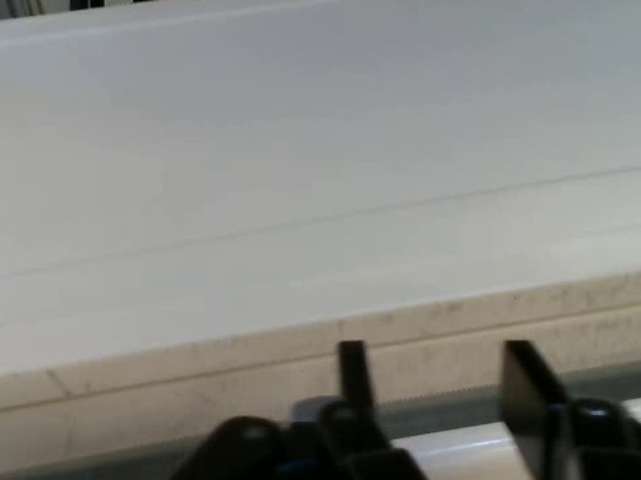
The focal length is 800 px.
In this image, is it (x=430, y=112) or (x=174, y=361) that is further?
(x=430, y=112)

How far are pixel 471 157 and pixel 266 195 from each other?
0.315 ft

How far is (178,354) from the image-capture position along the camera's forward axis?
0.929ft

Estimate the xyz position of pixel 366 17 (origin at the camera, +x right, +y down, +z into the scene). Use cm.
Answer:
(2.9, -13.8, 50.2)

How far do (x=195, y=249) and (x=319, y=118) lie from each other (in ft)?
0.376

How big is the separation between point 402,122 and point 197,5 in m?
0.207

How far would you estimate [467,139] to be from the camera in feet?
1.250

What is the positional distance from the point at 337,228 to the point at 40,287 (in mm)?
121

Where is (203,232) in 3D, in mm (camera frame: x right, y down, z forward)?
(-49, -3, 335)

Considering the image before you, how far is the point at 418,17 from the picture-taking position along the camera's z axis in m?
0.497

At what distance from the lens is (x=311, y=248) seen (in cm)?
32.3

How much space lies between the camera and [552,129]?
15.11 inches

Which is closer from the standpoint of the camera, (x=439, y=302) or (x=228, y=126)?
(x=439, y=302)

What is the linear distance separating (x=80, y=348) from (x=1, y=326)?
34 millimetres

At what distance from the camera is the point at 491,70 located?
435 millimetres

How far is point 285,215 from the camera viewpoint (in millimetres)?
342

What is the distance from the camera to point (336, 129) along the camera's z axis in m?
0.396

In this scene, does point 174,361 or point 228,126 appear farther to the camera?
point 228,126

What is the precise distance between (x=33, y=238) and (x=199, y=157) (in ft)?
0.288

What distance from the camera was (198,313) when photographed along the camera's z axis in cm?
29.5

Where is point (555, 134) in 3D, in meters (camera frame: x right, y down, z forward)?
(0.109, -0.049, 0.379)
